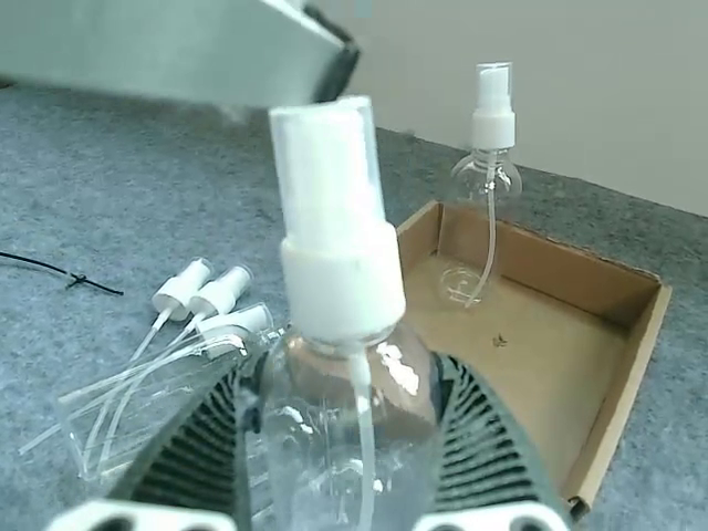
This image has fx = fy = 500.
Measured from the camera, the cardboard box at (x=559, y=325) is 12.1 inches away.
Measured from the camera, the point at (x=289, y=142) is 3.4 inches away.
Measured from the camera, the point at (x=239, y=165) is 18.0 inches away.
